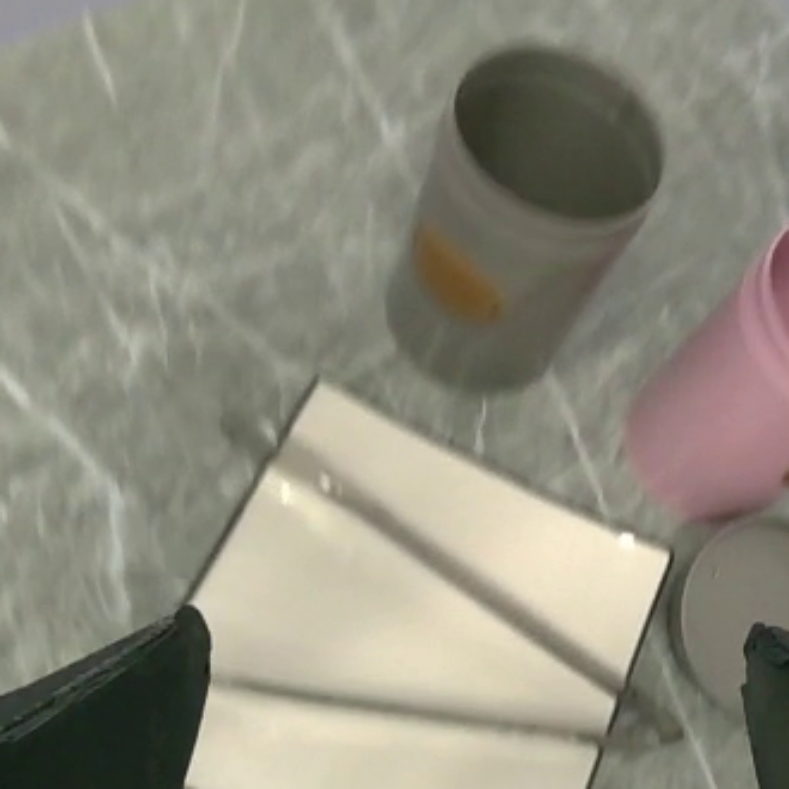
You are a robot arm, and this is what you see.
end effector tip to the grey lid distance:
41.6 cm
